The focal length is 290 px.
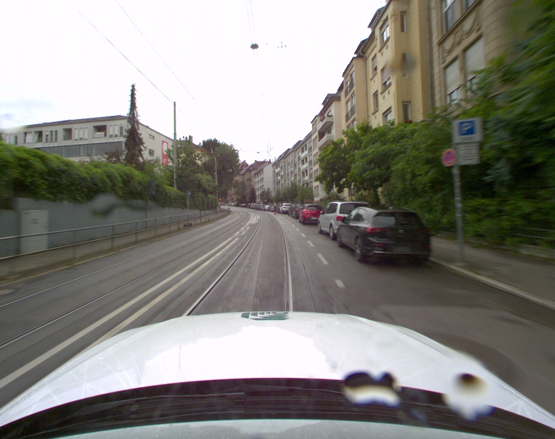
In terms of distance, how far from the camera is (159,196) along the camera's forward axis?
2040 cm

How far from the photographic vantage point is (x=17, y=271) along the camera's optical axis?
275 inches

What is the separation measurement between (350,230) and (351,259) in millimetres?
994

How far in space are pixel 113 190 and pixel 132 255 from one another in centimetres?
728

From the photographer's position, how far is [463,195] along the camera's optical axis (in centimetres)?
1083

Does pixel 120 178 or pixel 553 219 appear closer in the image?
pixel 553 219

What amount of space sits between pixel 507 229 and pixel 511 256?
59.0 inches

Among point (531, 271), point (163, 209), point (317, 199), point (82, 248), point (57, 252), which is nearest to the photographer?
point (531, 271)

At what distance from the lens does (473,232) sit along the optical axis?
983 centimetres

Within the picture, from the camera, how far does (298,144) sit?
77374 millimetres

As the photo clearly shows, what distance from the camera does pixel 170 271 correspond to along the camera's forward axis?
261 inches

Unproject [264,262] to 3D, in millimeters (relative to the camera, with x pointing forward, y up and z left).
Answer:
(7496, -1067, 368)

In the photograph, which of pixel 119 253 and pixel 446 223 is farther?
pixel 446 223

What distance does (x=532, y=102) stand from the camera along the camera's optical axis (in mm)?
4942

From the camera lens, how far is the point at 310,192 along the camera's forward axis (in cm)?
5789

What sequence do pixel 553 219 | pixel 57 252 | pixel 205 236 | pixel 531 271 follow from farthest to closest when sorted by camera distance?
1. pixel 205 236
2. pixel 57 252
3. pixel 553 219
4. pixel 531 271

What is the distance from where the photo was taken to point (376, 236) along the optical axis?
7308 millimetres

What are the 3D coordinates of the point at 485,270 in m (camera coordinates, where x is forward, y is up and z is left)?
(6.47, -1.04, -4.37)

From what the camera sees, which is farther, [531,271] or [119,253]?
[119,253]

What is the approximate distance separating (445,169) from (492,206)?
6.16 feet

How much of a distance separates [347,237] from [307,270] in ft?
9.79

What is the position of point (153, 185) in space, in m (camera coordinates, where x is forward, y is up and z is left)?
(18.23, 2.18, 8.06)

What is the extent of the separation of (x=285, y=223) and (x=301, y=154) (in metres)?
49.6
